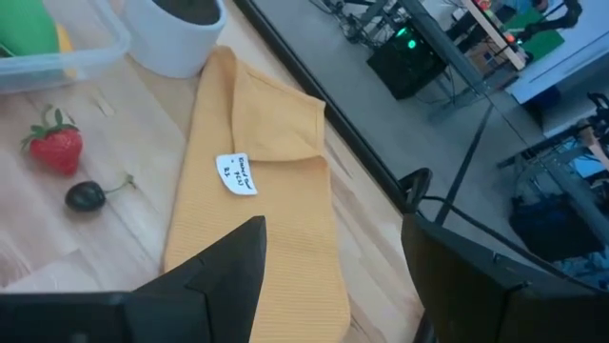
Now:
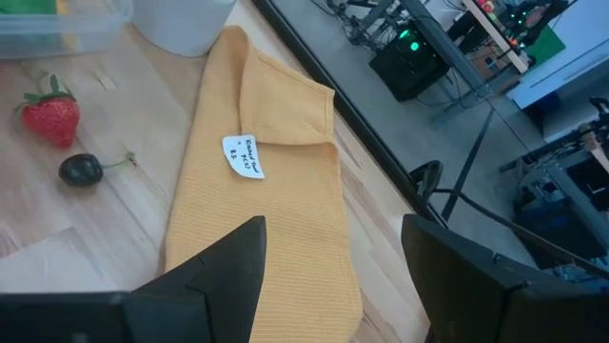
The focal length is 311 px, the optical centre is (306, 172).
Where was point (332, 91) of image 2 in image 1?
[323, 103]
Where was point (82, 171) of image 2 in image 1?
[86, 197]
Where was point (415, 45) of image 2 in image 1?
[412, 43]
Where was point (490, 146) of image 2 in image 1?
[489, 142]
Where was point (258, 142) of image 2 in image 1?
[250, 160]
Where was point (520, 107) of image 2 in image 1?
[519, 101]
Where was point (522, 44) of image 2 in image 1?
[520, 40]
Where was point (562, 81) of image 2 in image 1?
[562, 75]
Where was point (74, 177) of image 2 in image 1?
[79, 204]
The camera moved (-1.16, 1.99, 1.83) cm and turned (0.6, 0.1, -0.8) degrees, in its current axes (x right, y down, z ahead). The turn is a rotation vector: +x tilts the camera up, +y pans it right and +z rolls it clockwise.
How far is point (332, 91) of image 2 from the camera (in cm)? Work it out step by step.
In image 1: (323, 103)
Lens distortion: small
Without the rotation = (323, 103) rotated by (-0.6, -0.1, 0.8) degrees = (323, 107)
Parallax in y = 107 − 91 = 16 px
Pixels from centre = 107 − 172 = -65 px
Depth = (focal length × move down − pixels from centre × move ahead) ÷ parallax = (311 × 1.99 − (-65) × 1.83) ÷ 16 = (618.89 − (-118.95)) ÷ 16 = 737.84 ÷ 16 = 46.1 cm
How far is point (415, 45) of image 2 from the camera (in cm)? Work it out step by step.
In image 1: (412, 43)
Lens distortion: small
Without the rotation = (412, 43) rotated by (-0.6, -0.1, 0.8) degrees = (413, 48)
Parallax in y = 48 − 45 = 3 px, too small to triangulate
Estimated depth ≈ 263.1 cm
